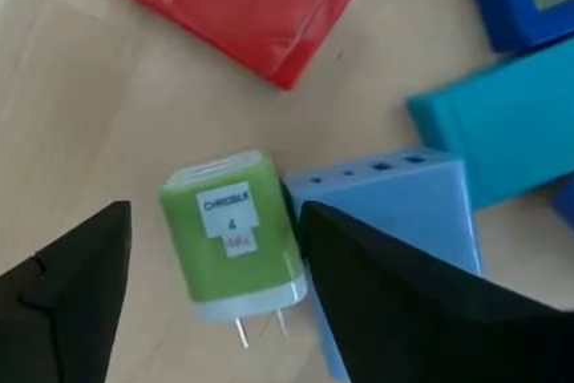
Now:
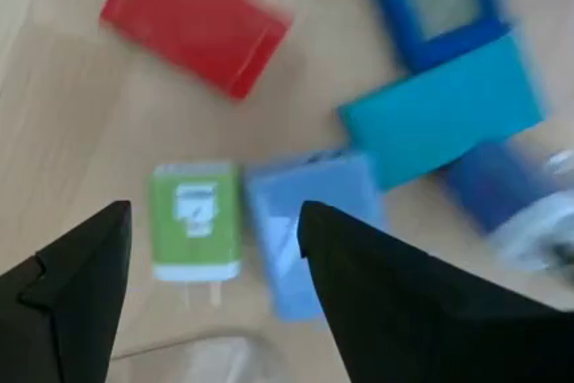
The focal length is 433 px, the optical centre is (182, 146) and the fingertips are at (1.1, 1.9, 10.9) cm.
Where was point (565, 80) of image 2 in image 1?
out of view
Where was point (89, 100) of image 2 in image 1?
[92, 87]
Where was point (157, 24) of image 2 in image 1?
out of view
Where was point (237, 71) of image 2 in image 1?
[282, 50]
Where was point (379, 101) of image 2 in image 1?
[468, 91]
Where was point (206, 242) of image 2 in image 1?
[253, 259]
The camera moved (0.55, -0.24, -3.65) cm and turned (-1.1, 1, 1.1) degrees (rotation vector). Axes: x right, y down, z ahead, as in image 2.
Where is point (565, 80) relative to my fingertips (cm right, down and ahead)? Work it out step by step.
Same point in image 1: out of view, so can't triangulate
Estimated depth ≈ 16.3 cm
Right of the camera ≈ 14.6 cm
Down from the camera ≈ -2.5 cm
Offset = (right, down, depth) − fingertips = (14.6, -2.5, 16.3) − (1.1, 1.9, 10.9) = (13.5, -4.4, 5.4) cm
Between the fingers? no
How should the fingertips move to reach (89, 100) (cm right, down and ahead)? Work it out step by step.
Same point in image 1: (92, 87)
Lens distortion: small
Corrected for the turn = (92, 87) rotated by (1.1, -1, -1.1) degrees = (83, 80)
Disparity in y = 80 − 100 = -20 px
Pixels from centre = 80 − 146 = -66 px
Depth = (focal length × move down − pixels from centre × move ahead) / disparity = (433 × (-0.24) − (-66) × (-3.65)) / (-20) = (-103.92 − 240.9) / (-20) = -344.82 / (-20) = 17.2 cm
Right of the camera = (x − centre x) × depth / focal length = (89 − 182) × 17.2 / 433 = -3.7 cm
Down from the camera = (y − centre y) × depth / focal length = (100 − 146) × 17.2 / 433 = -1.8 cm
Offset = (right, down, depth) − fingertips = (-3.7, -1.8, 17.2) − (1.1, 1.9, 10.9) = (-4.8, -3.7, 6.3) cm
Between the fingers? no
